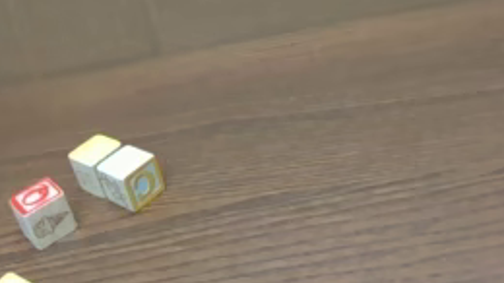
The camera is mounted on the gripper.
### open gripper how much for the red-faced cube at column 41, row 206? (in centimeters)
3.2 centimeters.

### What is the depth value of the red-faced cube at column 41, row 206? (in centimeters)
40.8 centimeters.

